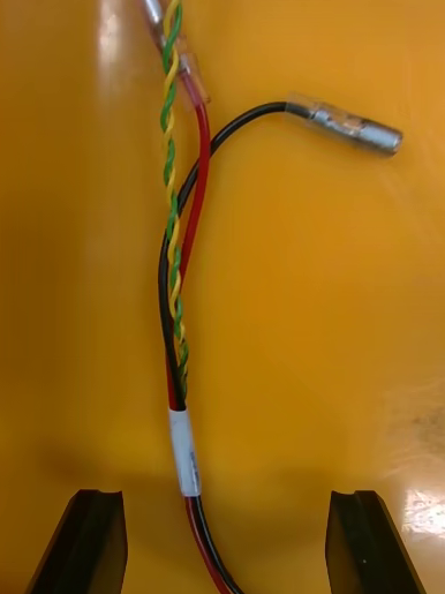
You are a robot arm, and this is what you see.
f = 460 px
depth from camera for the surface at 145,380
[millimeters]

I'd estimate 104 mm.

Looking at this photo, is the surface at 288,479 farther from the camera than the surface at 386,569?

Yes.

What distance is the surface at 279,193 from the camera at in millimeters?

Its depth is about 91 mm.

